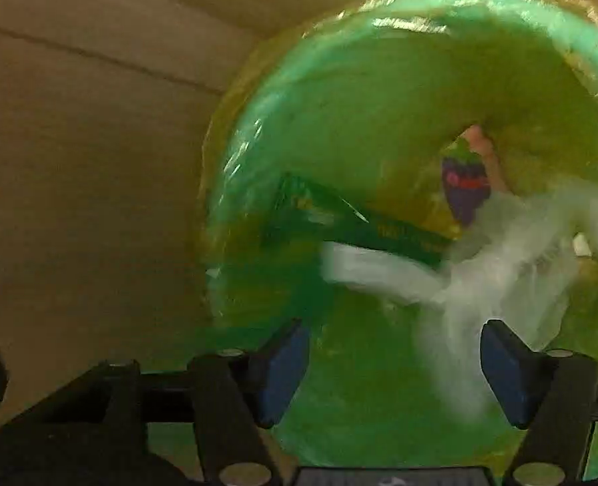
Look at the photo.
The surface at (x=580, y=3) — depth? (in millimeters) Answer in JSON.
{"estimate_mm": 169}
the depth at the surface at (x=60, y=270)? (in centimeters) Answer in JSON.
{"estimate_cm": 24.5}
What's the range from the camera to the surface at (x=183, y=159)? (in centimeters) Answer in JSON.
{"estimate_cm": 29.5}
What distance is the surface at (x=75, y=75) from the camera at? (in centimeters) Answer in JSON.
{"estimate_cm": 22.3}
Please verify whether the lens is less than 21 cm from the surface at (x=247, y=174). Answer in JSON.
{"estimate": false}
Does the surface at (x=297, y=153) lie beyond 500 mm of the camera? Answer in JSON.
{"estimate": false}
